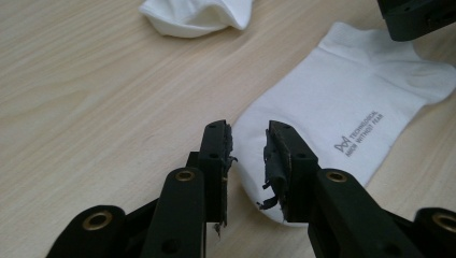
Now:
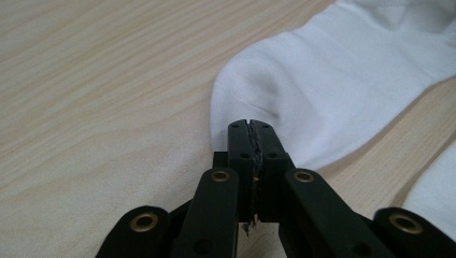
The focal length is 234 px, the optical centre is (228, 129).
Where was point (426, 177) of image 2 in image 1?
[269, 92]
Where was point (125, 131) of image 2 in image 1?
[58, 84]
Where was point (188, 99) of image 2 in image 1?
[107, 60]
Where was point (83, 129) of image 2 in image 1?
[25, 85]
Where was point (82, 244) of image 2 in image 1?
[23, 153]
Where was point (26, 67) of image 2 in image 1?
out of view
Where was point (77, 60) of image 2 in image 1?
[21, 40]
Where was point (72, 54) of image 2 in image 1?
[16, 36]
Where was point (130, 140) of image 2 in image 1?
[62, 89]
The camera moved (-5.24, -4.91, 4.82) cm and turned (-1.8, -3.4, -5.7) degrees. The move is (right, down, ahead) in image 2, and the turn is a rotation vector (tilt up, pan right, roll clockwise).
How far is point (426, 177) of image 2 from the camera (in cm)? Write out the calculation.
Match in image 1: (269, 92)
Lens distortion: small
Corrected for the turn = (269, 92) rotated by (1.8, 3.4, 5.7) degrees = (288, 89)
Shift in x = 288 - 426 = -138 px
Pixels from centre = 288 - 228 = 60 px
Depth = (focal length × move right - pixels from centre × move ahead) / shift = (234 × (-5.24) - 60 × 4.82) / (-138) = (-1226.16 - 289.2) / (-138) = -1515.36 / (-138) = 11.0 cm
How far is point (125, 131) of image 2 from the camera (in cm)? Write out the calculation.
Match in image 1: (58, 84)
Lens distortion: small
Corrected for the turn = (58, 84) rotated by (1.8, 3.4, 5.7) degrees = (83, 63)
Shift in y = 63 - 131 = -68 px
Pixels from centre = 63 - 129 = -66 px
Depth = (focal length × move down - pixels from centre × move ahead) / shift = (234 × (-4.91) - (-66) × 4.82) / (-68) = (-1148.94 - (-318.12)) / (-68) = -830.82 / (-68) = 12.2 cm
